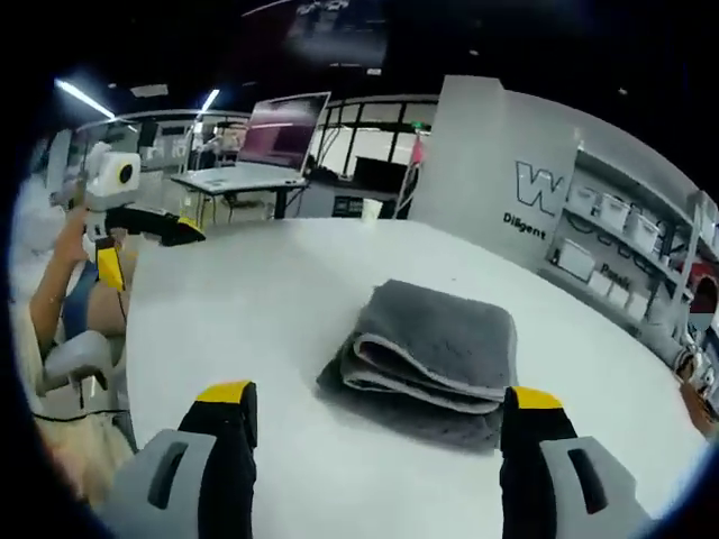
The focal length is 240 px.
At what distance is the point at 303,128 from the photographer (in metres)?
0.491

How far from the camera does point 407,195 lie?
2774 mm

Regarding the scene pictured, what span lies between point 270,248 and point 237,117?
235.10 inches

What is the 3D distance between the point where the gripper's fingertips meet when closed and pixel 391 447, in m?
0.084

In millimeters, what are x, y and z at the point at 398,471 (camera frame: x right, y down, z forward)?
(19, 145, 137)

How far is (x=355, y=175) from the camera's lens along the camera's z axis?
3835 mm

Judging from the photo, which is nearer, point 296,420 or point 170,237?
point 296,420

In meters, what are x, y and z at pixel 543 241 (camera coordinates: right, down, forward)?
(1.853, -0.415, 2.080)

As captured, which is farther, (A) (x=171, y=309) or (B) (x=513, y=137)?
(B) (x=513, y=137)

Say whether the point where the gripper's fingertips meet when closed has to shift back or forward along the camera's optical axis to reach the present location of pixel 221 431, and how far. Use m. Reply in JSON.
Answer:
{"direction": "back", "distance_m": 0.072}

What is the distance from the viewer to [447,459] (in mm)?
149

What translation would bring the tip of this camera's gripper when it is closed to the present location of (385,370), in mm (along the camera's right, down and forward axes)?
(-1, 13, 43)

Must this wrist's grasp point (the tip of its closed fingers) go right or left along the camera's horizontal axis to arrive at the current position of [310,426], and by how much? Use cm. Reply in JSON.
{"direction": "left", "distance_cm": 6.1}

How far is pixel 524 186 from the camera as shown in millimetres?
2090

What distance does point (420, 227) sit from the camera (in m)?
1.060

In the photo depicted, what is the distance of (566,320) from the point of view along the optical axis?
0.494 meters

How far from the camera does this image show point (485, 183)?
234.8 centimetres

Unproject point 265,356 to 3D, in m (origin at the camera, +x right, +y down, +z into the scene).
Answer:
(-0.107, 0.076, 0.212)

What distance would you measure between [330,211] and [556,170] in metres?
2.496

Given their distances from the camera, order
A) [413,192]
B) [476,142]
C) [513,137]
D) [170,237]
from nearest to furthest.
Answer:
1. [170,237]
2. [513,137]
3. [476,142]
4. [413,192]

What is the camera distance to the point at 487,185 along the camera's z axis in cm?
234.3

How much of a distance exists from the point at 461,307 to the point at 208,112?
6.474m

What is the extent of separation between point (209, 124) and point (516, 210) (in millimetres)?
6350

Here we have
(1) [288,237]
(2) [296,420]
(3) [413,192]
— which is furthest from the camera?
(3) [413,192]

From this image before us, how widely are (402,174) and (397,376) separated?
3.509 meters

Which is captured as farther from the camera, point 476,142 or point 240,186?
point 476,142

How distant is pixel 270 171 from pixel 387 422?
60.1 cm
